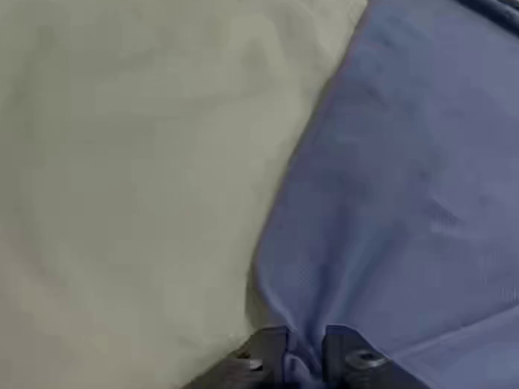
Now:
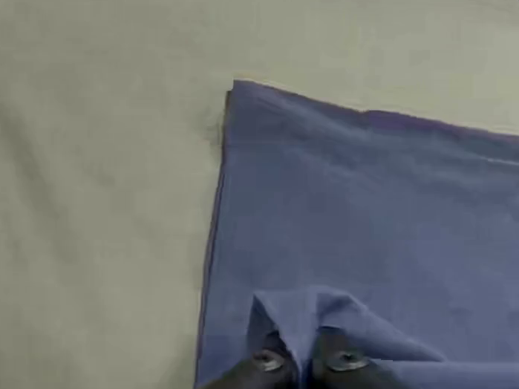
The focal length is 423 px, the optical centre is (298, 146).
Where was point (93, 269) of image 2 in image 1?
out of view
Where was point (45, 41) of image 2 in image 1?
out of view
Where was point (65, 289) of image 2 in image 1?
out of view
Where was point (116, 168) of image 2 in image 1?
out of view
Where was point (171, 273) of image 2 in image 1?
out of view
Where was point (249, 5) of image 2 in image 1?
out of view
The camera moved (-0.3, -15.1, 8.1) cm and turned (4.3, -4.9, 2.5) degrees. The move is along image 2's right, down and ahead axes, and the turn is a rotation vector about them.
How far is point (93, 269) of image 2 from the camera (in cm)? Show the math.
Match in image 1: out of view, so can't triangulate
Depth ≈ 17.1 cm
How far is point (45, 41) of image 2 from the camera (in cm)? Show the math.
Match in image 1: out of view, so can't triangulate
Depth ≈ 29.9 cm
